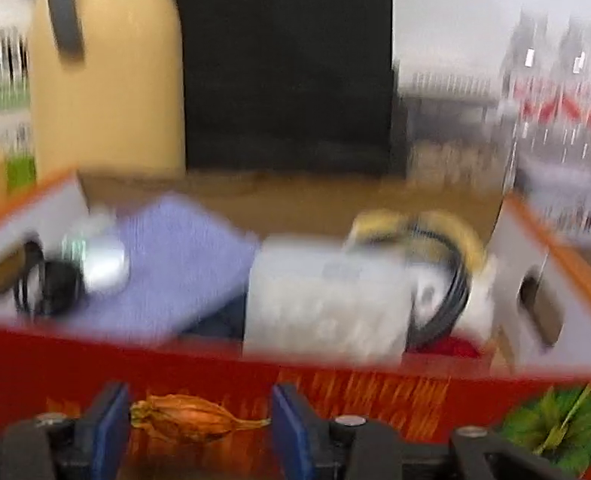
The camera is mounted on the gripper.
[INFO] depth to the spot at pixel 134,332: 24.2 cm
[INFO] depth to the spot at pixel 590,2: 55.9 cm
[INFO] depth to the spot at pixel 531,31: 56.3 cm
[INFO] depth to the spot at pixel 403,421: 18.9 cm
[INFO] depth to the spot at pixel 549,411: 18.4 cm
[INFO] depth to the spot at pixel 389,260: 22.8 cm
